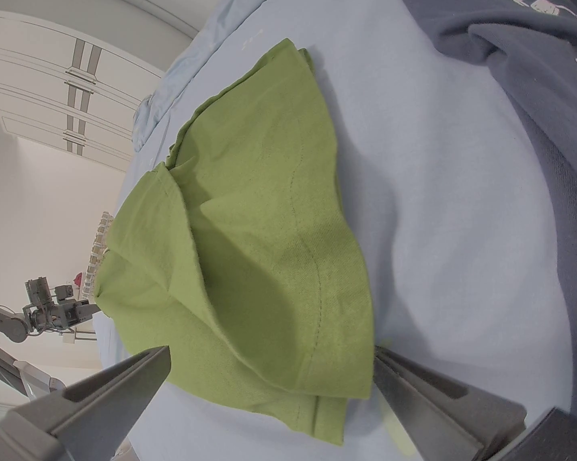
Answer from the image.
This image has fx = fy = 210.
What's the 3D distance the surface at column 237, row 148 to the surface at column 161, row 202?

approximately 9.6 centimeters

The surface at column 372, row 174 or the surface at column 134, row 170, which one's closer?

the surface at column 372, row 174

Distance of the surface at column 149, row 251 from the lens?

approximately 16.7 centimeters

please estimate depth for the surface at column 161, row 202

approximately 18.0 centimeters

The surface at column 237, row 148 is it farther from camera than the surface at column 223, row 425?

yes

What distance is the surface at column 93, row 109 from the camera at?

approximately 105.4 centimeters

